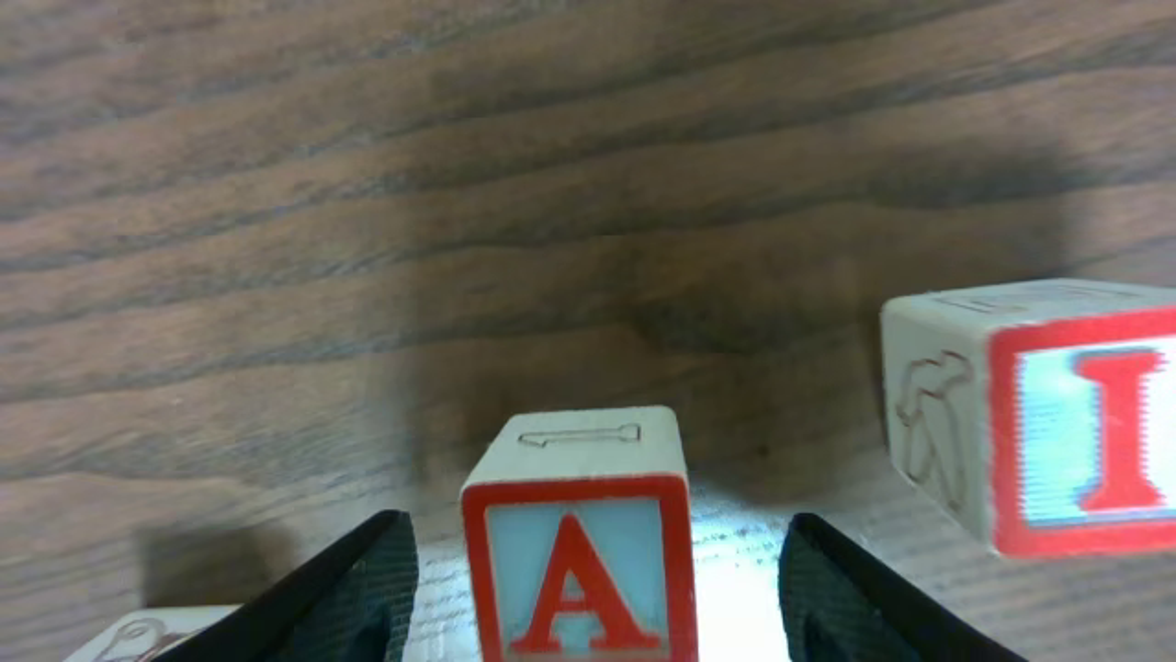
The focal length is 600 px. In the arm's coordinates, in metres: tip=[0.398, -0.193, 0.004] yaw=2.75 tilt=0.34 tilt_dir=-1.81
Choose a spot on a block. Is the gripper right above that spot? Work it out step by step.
Block: pixel (574, 490)
Where the gripper would land: (586, 542)
Offset right in the image ~ -0.001 m
Offset up in the image ~ 0.017 m
Image right, in the arm's axes = (cos(yaw), sin(yaw)) = (cos(2.75), sin(2.75)) = (-0.924, 0.382)
Image up, in the arm's axes = (-sin(yaw), cos(yaw)) = (-0.382, -0.924)
Move = offset right * image right + offset up * image up = -0.001 * (-0.924, 0.382) + 0.017 * (-0.382, -0.924) = (-0.006, -0.016) m
Target = tip + move = (0.398, -0.193) + (-0.006, -0.016) = (0.392, -0.209) m
Length of the move = sqrt((-0.006)**2 + (-0.016)**2) = 0.017 m
Lined up (within 0.02 m)? 0.017 < 0.02, so yes
